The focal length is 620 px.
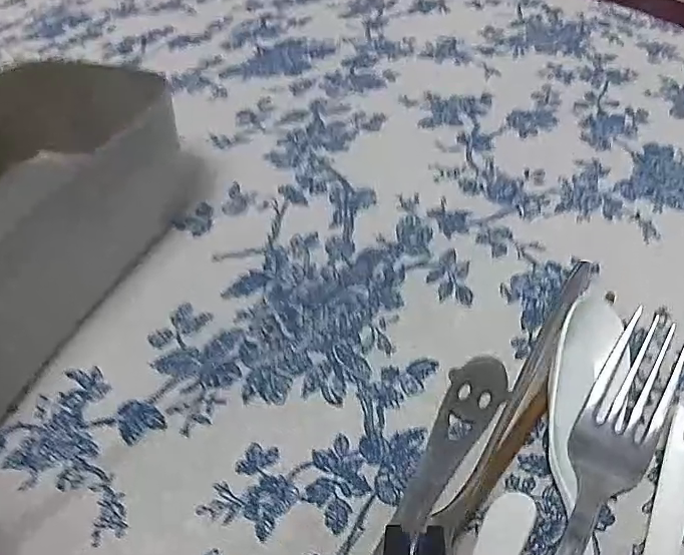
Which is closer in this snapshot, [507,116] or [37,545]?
[37,545]

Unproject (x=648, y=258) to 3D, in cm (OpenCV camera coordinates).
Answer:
(12.7, -1.2, 23.7)

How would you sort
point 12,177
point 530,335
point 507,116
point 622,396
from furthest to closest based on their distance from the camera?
point 507,116 > point 12,177 > point 530,335 > point 622,396

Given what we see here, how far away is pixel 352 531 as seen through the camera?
15.8cm

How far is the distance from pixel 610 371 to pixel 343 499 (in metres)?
0.10

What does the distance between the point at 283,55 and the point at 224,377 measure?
24.2cm

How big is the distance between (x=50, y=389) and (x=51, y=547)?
0.06m

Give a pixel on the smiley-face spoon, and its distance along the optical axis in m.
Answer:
[460,421], 0.182 m

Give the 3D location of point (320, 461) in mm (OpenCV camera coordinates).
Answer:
(-7, 53, 174)

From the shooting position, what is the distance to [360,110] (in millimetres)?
314

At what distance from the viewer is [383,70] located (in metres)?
0.35

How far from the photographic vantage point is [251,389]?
0.19 m

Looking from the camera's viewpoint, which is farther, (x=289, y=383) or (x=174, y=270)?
(x=174, y=270)

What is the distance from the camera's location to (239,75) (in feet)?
1.15

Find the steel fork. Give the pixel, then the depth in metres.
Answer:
(618,421), 0.176 metres

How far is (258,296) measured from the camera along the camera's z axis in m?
0.22

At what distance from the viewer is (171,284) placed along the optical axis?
0.747 feet

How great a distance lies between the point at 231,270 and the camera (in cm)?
23.1

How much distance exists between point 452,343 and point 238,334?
73mm
